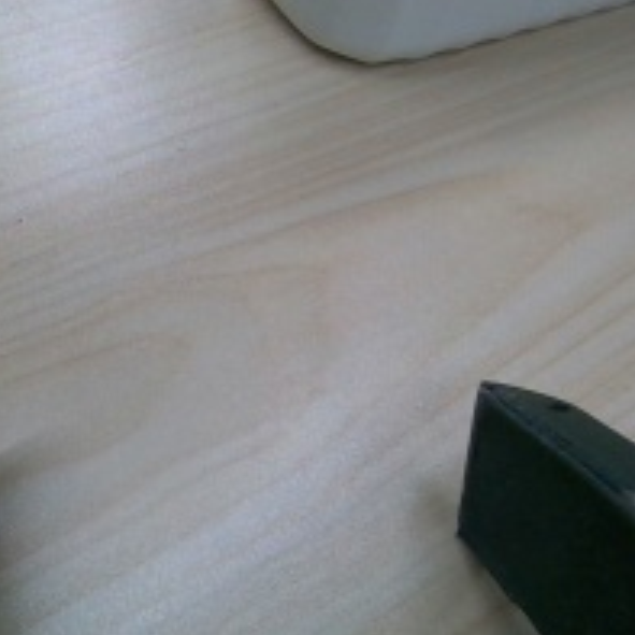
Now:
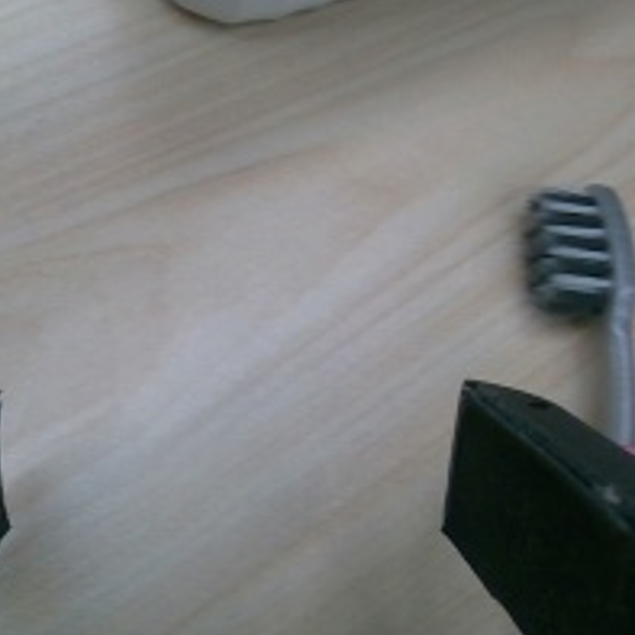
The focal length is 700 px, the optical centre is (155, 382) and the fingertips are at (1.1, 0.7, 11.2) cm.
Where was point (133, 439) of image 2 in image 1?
[299, 466]
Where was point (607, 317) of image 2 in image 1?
out of view
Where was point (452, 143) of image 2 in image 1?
[629, 170]
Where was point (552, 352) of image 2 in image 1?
out of view
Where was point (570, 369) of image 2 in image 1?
out of view
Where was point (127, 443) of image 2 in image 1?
[292, 470]
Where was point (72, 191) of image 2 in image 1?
[219, 213]
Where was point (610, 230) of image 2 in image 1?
out of view
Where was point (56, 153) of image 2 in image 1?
[200, 177]
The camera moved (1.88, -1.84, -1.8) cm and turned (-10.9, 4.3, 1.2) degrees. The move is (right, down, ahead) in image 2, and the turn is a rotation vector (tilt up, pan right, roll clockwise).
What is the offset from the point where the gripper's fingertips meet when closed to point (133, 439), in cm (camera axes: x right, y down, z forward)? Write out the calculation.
Same point in image 1: (299, 466)
Lens distortion: small
Without the rotation = (299, 466) rotated by (10.9, -4.3, -1.2) degrees = (245, 330)
Disparity in x = 245 - 133 = 112 px
Pixels from centre = 245 - 155 = 90 px
Depth = (focal length * move right - pixels from centre * move ahead) / disparity = (700 * 1.88 - 90 * (-1.8)) / 112 = (1316 - (-162)) / 112 = 1478 / 112 = 13.2 cm
Right of the camera = (x - centre x) * depth / focal length = (133 - 155) * 13.2 / 700 = -0.4 cm
Down from the camera = (y - centre y) * depth / focal length = (439 - 382) * 13.2 / 700 = 1.1 cm
Offset = (right, down, depth) - fingertips = (-0.4, 1.1, 13.2) - (1.1, 0.7, 11.2) = (-1.5, 0.4, 2.0) cm
Would the fingertips close on that exact spot? no
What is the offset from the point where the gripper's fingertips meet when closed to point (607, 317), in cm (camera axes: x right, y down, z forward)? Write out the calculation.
Same point in image 1: out of view, so can't triangulate
Depth ~ 13.5 cm
Right of the camera = (x - centre x) * depth / focal length = (607 - 155) * 13.5 / 700 = 8.7 cm
Down from the camera = (y - centre y) * depth / focal length = (317 - 382) * 13.5 / 700 = -1.3 cm
Offset = (right, down, depth) - fingertips = (8.7, -1.3, 13.5) - (1.1, 0.7, 11.2) = (7.6, -2.0, 2.3) cm
Would the fingertips close on that exact spot? no
